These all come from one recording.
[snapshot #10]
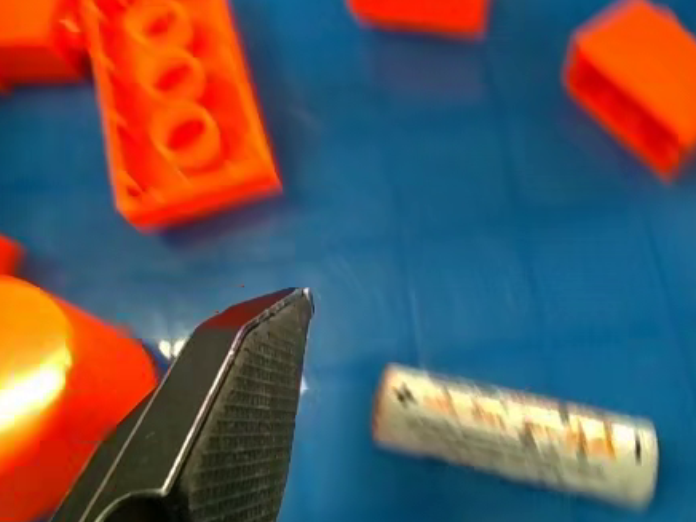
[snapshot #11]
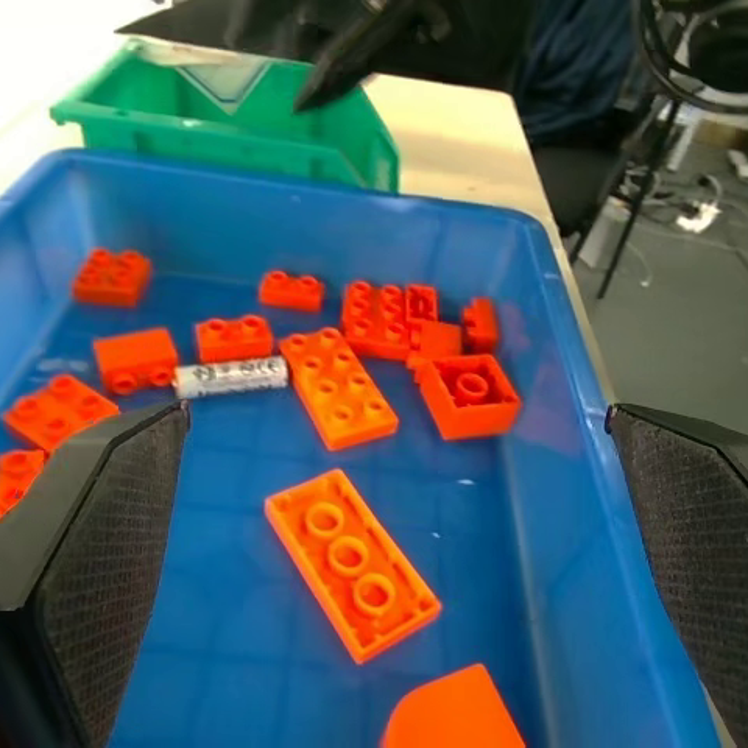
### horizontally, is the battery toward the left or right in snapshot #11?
Left.

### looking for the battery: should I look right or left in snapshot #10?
Right.

